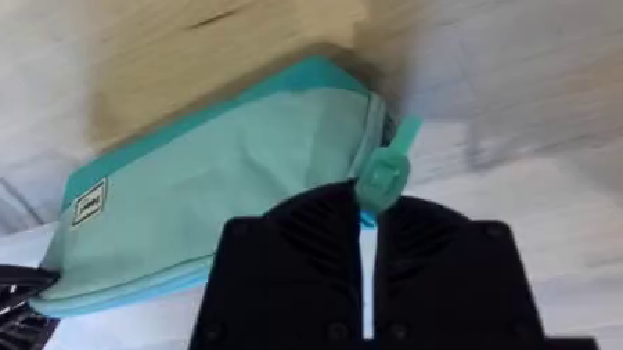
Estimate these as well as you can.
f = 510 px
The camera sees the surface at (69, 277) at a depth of 29.4 cm.
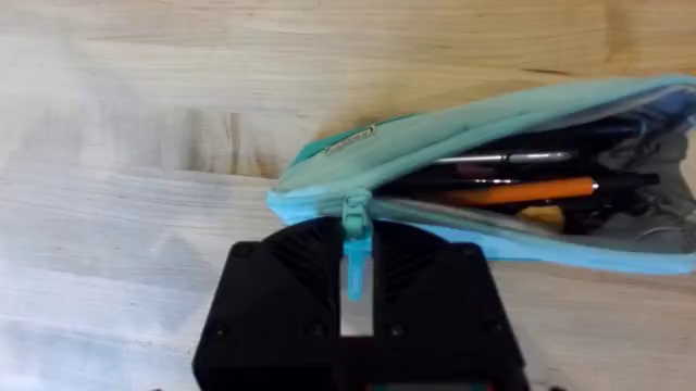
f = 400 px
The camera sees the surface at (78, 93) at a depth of 30.5 cm.
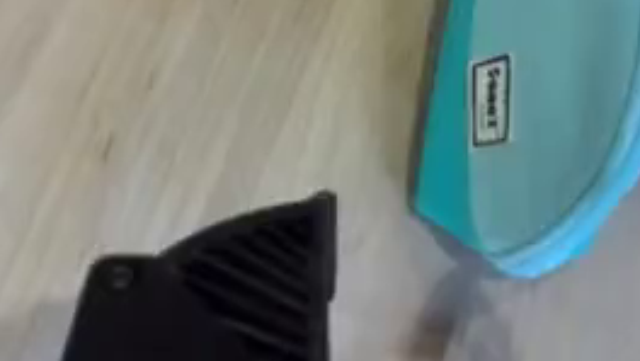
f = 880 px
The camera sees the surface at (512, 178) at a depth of 30.4 cm.
